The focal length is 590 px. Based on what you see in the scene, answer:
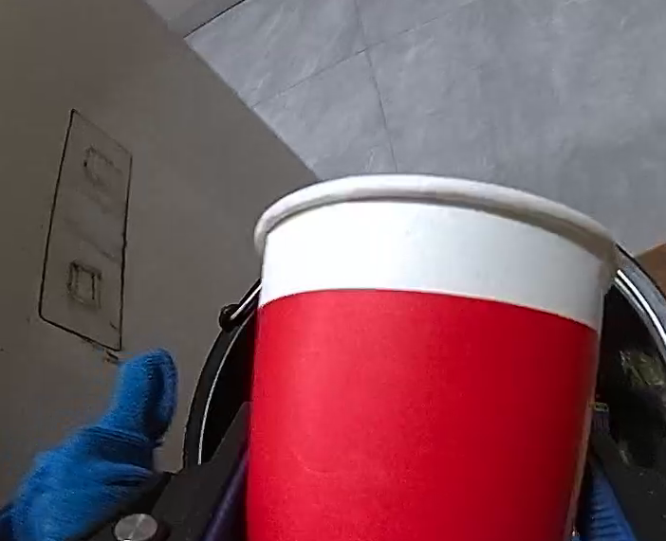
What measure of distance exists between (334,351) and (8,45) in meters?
0.404

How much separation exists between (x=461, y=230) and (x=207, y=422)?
23.7 centimetres

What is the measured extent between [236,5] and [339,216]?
1.914 m

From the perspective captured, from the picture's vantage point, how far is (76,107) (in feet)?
1.430

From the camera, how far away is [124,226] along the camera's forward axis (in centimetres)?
45.0

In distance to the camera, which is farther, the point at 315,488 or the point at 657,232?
the point at 657,232

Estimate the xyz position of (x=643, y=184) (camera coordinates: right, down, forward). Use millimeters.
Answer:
(528, -149, 888)

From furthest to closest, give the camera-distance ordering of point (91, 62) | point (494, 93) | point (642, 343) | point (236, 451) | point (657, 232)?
1. point (494, 93)
2. point (657, 232)
3. point (91, 62)
4. point (642, 343)
5. point (236, 451)

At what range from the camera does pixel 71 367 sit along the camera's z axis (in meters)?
0.349

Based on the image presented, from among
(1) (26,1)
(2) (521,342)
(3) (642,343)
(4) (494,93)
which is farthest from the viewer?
(4) (494,93)

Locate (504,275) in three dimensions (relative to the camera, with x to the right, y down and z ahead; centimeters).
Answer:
(2.3, 0.1, 7.7)

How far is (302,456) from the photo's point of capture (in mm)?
79

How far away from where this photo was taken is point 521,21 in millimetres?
1160

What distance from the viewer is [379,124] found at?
1239 mm

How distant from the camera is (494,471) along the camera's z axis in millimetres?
73

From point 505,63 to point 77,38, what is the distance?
0.931 metres

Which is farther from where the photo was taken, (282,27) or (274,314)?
(282,27)

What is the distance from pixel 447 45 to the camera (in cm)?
123.6

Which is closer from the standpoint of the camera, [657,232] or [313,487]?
[313,487]

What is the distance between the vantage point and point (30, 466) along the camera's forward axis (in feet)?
0.940

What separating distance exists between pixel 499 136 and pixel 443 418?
1.081 m

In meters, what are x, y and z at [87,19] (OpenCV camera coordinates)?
(-0.236, -0.231, 0.475)

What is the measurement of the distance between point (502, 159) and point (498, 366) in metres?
1.041
